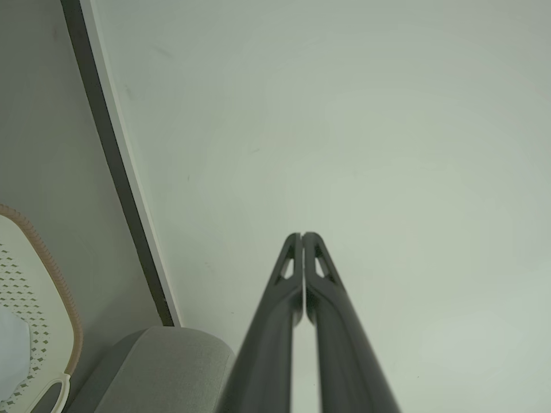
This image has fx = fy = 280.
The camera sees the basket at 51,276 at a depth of 407 millimetres.
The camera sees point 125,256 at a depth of 799 millimetres.
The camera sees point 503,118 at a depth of 587 millimetres.
